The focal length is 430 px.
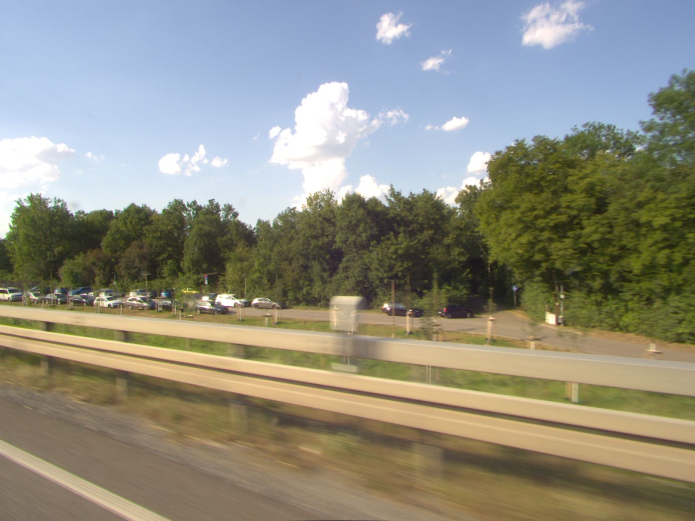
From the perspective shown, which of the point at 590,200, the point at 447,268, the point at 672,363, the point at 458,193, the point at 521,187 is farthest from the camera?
the point at 458,193

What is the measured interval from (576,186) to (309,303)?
1310 inches

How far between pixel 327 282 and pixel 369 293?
5568mm

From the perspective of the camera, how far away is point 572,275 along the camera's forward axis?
130 ft

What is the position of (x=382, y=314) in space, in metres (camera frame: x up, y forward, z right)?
(-5.85, 48.33, 4.00)

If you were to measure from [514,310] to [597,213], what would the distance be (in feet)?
49.8

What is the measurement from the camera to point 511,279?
55.7 meters

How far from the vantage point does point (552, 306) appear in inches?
1621

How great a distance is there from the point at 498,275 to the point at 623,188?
25312 millimetres

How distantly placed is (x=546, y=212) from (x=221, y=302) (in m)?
40.4

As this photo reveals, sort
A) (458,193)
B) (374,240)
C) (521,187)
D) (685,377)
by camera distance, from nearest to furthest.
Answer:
(685,377)
(521,187)
(374,240)
(458,193)

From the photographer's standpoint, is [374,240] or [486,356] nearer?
[486,356]

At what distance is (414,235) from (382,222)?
14.1ft

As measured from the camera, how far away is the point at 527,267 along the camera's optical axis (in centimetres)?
4049

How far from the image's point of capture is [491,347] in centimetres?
3257

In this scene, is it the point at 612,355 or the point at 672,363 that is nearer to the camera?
the point at 672,363

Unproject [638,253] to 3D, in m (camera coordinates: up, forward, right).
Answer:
(0.52, 33.45, 22.48)

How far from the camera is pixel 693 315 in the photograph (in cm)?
3009

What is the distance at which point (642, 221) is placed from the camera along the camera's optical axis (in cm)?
3048

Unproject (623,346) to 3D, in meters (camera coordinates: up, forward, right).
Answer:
(-6.11, 31.74, 20.30)

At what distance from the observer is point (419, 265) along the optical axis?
55.6m

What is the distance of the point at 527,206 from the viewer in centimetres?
3742

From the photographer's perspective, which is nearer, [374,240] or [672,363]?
[672,363]
